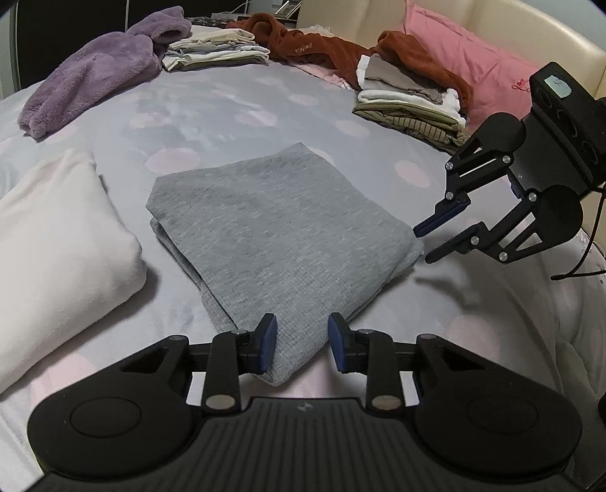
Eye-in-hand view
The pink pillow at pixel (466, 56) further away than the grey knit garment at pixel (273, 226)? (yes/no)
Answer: yes
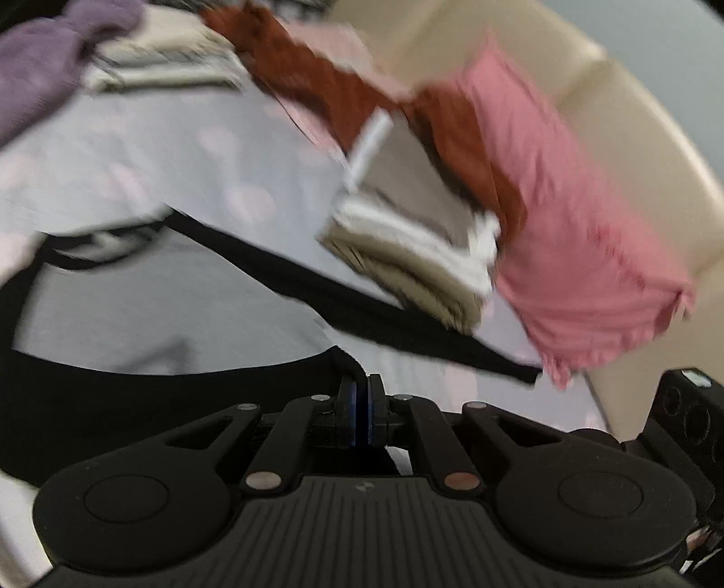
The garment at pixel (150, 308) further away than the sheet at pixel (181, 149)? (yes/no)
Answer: no
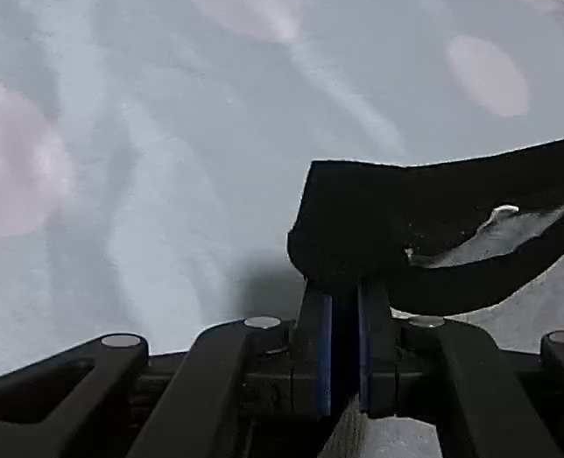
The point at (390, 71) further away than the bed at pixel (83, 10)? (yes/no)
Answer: yes
